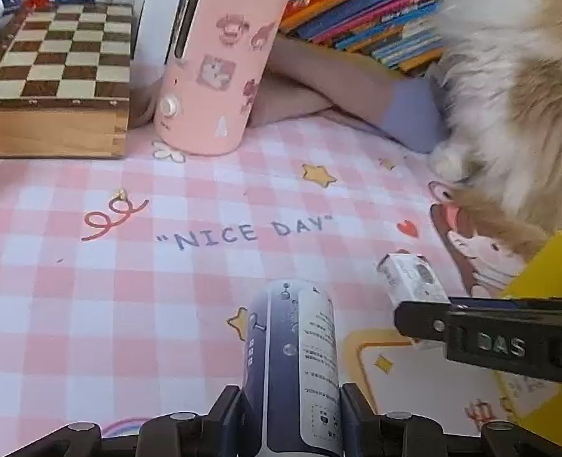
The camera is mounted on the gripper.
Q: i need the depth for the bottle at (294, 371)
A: It's 131 mm away.
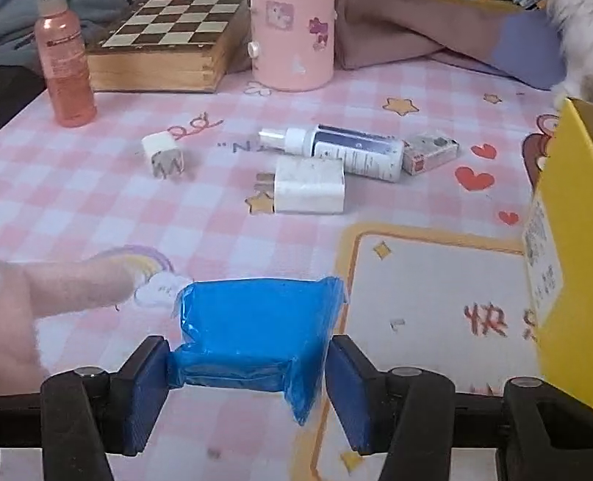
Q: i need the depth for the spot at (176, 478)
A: It's 258 mm away.
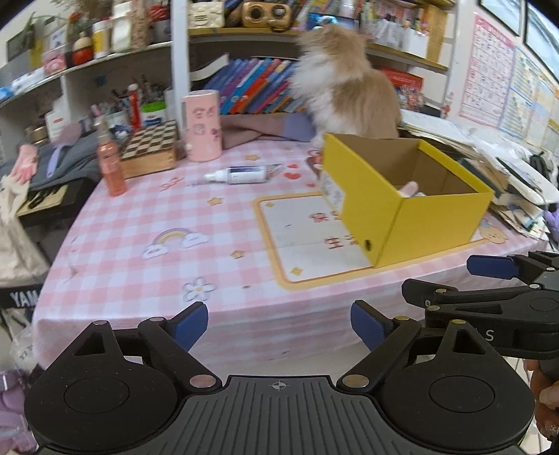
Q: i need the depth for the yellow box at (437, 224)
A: It's 328 mm away.
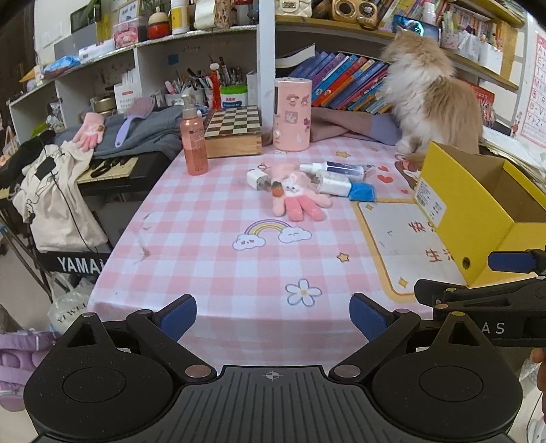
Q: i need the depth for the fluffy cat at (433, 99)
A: It's 449 mm away.
